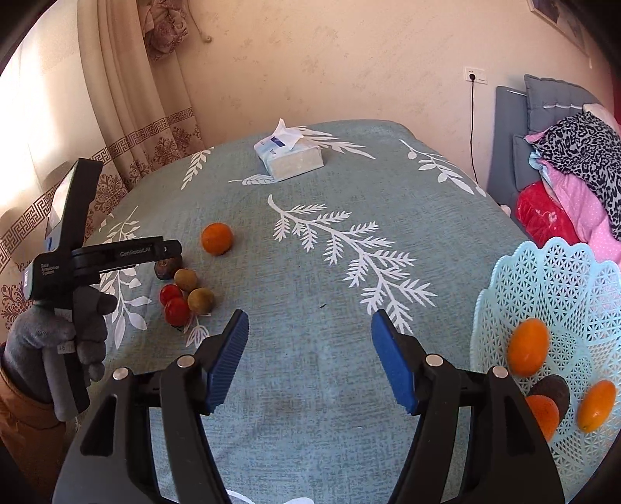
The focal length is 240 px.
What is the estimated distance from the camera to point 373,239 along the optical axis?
0.253m

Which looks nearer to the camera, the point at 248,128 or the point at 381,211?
the point at 381,211

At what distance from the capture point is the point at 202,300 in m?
0.209

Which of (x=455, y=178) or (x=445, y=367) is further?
(x=455, y=178)

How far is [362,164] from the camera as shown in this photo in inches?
14.88

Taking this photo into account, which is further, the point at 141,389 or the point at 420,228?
the point at 420,228

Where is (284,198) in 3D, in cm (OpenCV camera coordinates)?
(-3.4, -8.2, 34.2)

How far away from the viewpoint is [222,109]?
986 millimetres

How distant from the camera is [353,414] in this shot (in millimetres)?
131

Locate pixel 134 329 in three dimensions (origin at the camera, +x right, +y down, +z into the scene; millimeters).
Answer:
(-200, 87, 215)

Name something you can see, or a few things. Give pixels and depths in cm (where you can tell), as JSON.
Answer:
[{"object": "table", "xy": [310, 248], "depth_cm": 26.0}, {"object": "light blue basket", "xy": [562, 279]}, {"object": "dark fruit", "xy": [550, 392]}]

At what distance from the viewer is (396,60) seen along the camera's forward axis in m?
0.818

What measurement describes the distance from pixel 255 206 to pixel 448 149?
1305 mm

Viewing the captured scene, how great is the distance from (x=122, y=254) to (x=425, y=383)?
207mm

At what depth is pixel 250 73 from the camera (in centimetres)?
87.6

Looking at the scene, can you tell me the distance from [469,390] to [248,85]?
1265mm

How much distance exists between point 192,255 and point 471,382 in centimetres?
31.4

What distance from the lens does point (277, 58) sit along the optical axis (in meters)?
0.832
